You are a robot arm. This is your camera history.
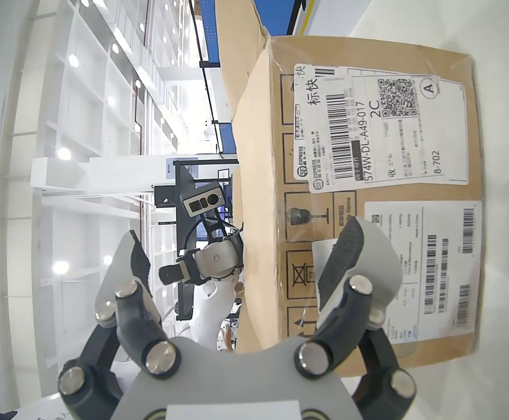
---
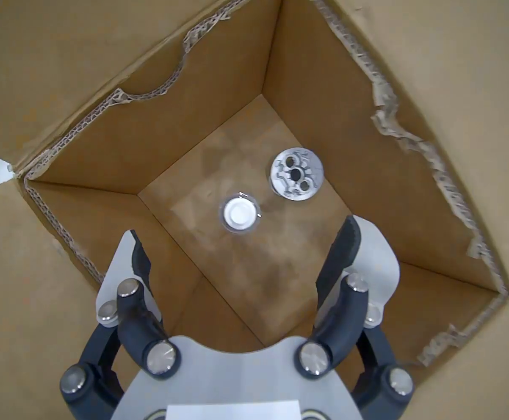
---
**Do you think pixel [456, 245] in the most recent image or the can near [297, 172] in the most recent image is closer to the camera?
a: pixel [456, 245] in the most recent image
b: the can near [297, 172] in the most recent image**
a

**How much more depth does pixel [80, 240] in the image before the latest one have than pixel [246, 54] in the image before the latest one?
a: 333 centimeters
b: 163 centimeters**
a

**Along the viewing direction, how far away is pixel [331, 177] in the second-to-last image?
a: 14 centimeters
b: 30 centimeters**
a

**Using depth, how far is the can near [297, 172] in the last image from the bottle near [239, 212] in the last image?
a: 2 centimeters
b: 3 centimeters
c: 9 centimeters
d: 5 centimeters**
c

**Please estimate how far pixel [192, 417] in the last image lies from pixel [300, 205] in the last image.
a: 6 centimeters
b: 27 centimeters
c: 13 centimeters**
b

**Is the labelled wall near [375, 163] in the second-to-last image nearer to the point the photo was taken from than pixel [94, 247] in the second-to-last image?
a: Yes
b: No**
a

